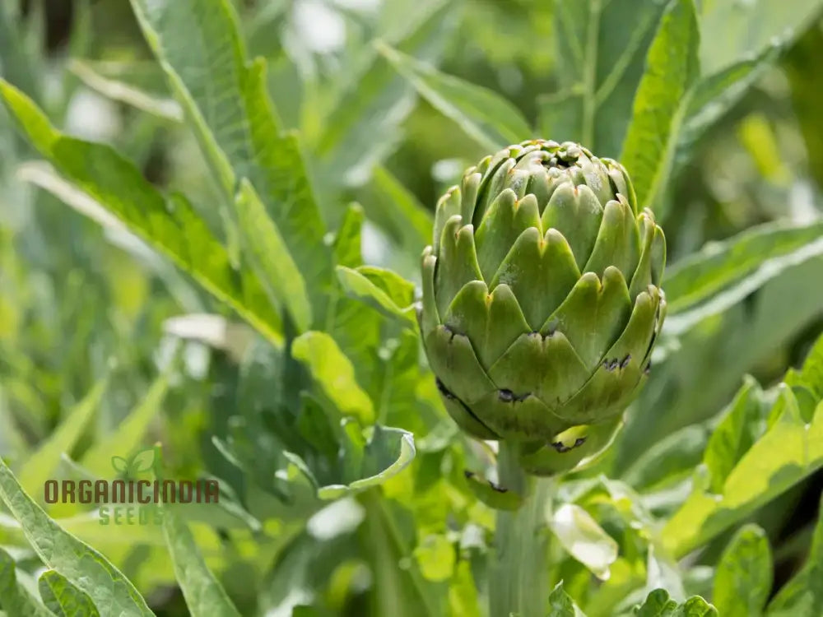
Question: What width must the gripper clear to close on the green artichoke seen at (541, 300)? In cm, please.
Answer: 8.2 cm or so.

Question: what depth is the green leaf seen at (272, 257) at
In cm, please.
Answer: Maybe 62.5 cm.

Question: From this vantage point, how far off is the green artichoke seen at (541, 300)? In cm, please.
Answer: Approximately 52.5 cm.

